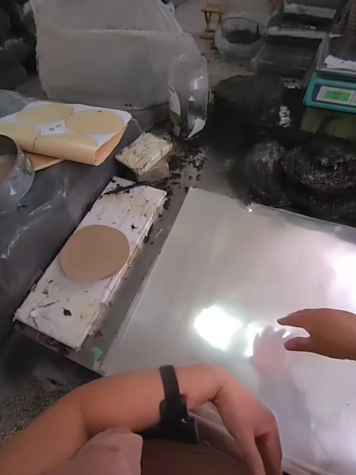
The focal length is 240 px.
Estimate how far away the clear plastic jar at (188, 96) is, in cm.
75.1
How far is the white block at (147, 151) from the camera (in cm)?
70.8
